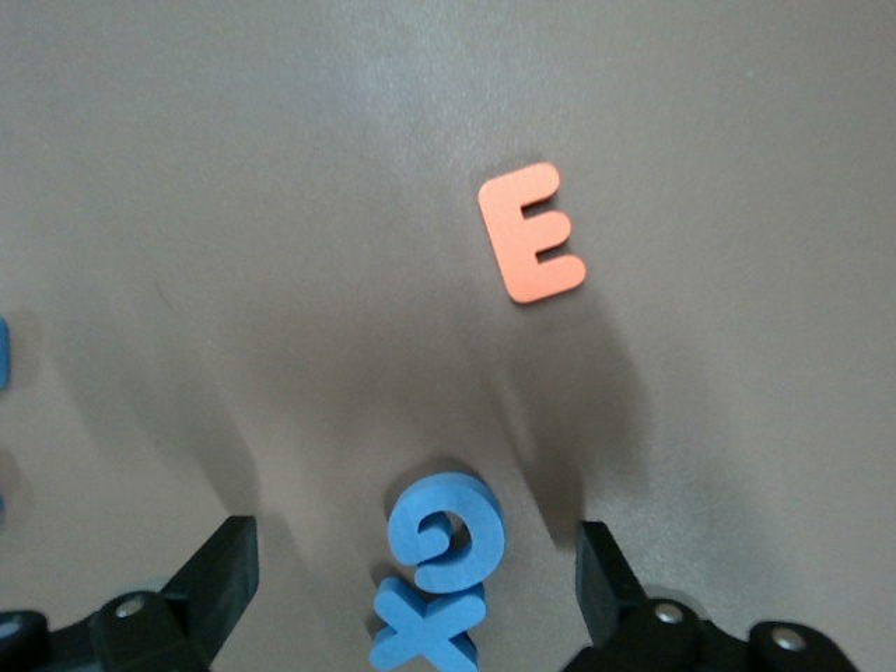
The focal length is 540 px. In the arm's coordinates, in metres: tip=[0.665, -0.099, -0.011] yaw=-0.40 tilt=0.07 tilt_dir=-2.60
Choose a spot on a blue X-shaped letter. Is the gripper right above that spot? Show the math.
Blue X-shaped letter: at (430, 630)
Going straight down, the gripper lands at: (418, 547)
Error right in the image ~ 0.005 m
Error up in the image ~ -0.019 m
Image right, in the arm's axes = (cos(yaw), sin(yaw)) = (cos(-0.40), sin(-0.40)) = (0.921, -0.389)
Image up, in the arm's axes = (-sin(yaw), cos(yaw)) = (0.389, 0.921)
Move = error right * image right + error up * image up = 0.005 * (0.921, -0.389) + (-0.019) * (0.389, 0.921) = (-0.003, -0.019) m
Target = tip + move = (0.665, -0.099) + (-0.003, -0.019) = (0.662, -0.118) m
Distance to move = sqrt((-0.003)**2 + (-0.019)**2) = 0.019 m
Lined up (within 0.02 m)? 0.019 < 0.02, so yes
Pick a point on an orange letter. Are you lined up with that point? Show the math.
Orange letter: at (518, 237)
Going straight down, the gripper lands at: (418, 547)
Error right in the image ~ 0.029 m
Error up in the image ~ 0.090 m
Image right, in the arm's axes = (cos(yaw), sin(yaw)) = (cos(-0.40), sin(-0.40)) = (0.921, -0.389)
Image up, in the arm's axes = (-sin(yaw), cos(yaw)) = (0.389, 0.921)
Move = error right * image right + error up * image up = 0.029 * (0.921, -0.389) + 0.090 * (0.389, 0.921) = (0.062, 0.072) m
Target = tip + move = (0.665, -0.099) + (0.062, 0.072) = (0.727, -0.027) m
Distance to move = sqrt(0.062**2 + 0.072**2) = 0.095 m
Lined up (within 0.02 m)? 0.095 >= 0.02, so no
